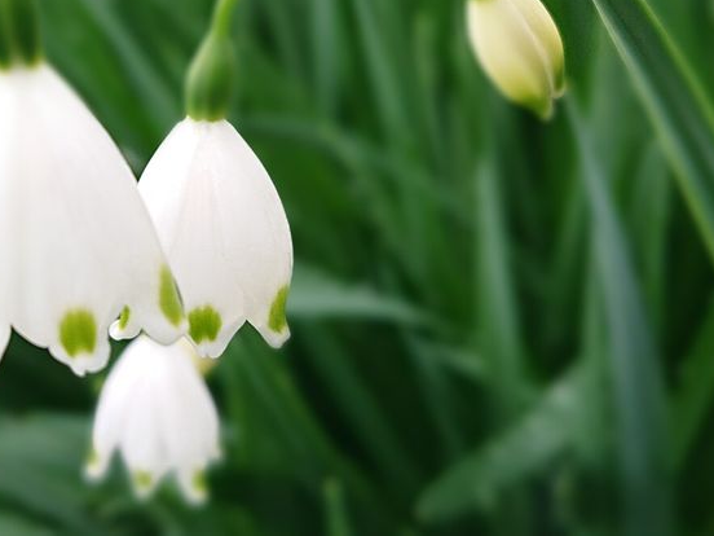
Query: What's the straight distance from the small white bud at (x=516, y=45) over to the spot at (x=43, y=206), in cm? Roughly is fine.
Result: 3 centimeters
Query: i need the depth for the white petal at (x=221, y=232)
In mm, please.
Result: 139 millimeters
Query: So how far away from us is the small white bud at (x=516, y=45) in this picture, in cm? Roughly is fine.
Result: 14 centimeters
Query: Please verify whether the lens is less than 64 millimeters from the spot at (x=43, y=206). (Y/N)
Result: N
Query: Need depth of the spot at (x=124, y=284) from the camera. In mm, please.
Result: 130 millimeters
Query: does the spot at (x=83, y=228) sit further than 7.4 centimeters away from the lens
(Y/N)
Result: Y
